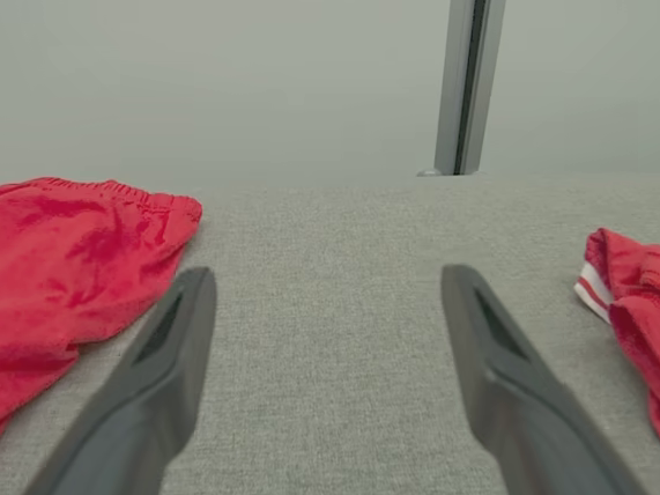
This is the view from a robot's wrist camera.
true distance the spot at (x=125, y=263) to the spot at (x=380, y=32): 498mm
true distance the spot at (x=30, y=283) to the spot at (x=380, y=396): 183mm
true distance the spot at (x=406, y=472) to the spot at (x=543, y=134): 647mm
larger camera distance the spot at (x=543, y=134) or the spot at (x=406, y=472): the spot at (x=543, y=134)
